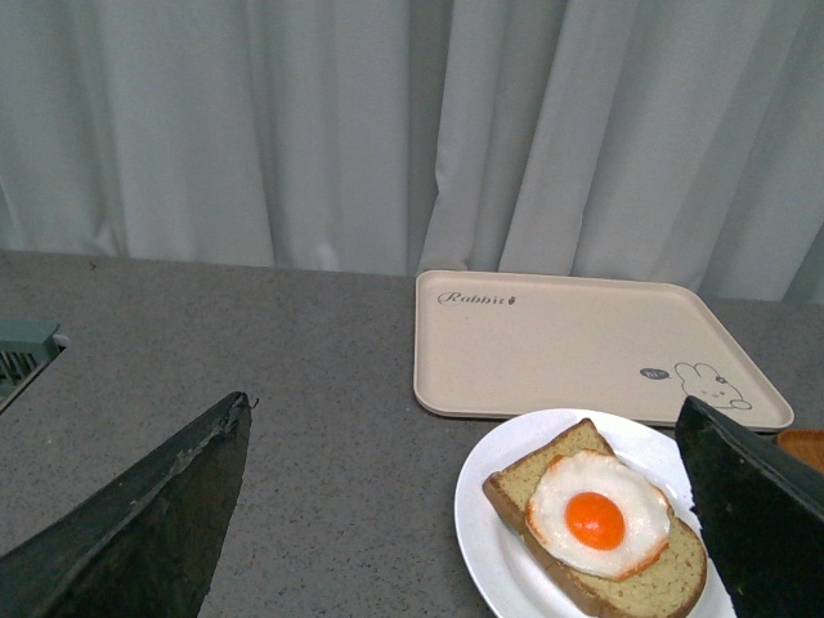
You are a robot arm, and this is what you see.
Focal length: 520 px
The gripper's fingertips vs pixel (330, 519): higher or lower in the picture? Higher
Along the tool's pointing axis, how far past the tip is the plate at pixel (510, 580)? Roughly 5.0 in
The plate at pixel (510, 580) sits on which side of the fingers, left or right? Right
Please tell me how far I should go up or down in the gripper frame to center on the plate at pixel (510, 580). Down 9.9 in
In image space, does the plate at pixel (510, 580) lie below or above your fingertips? Below
